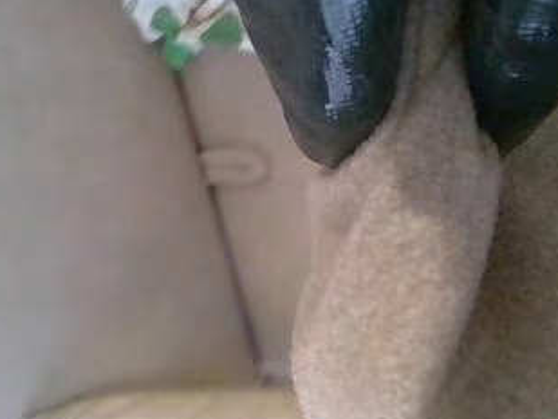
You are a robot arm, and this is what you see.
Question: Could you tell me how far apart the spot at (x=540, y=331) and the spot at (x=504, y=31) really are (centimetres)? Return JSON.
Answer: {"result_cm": 3.3}

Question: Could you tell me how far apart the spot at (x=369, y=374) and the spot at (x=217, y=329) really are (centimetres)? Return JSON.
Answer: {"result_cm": 83.5}

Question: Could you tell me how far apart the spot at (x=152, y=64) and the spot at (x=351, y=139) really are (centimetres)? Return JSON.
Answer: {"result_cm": 76.3}

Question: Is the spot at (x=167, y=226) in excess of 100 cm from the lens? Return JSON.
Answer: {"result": false}

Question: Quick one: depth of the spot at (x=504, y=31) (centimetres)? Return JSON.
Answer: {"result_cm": 6.5}

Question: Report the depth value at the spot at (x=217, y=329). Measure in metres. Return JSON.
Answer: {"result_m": 0.893}

